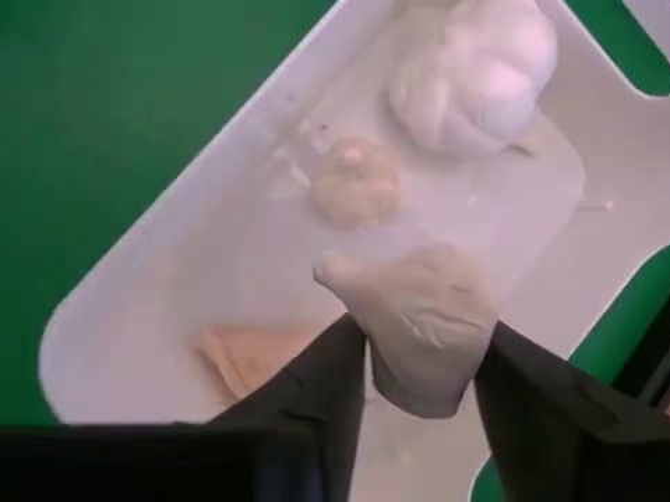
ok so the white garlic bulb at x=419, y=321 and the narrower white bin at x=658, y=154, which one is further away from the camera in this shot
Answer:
My answer is the narrower white bin.
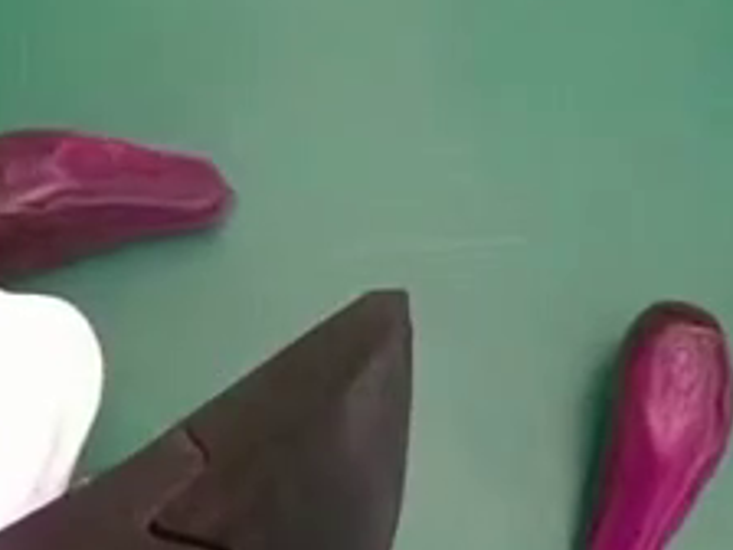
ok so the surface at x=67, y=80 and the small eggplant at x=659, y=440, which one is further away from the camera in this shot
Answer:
My answer is the surface at x=67, y=80.
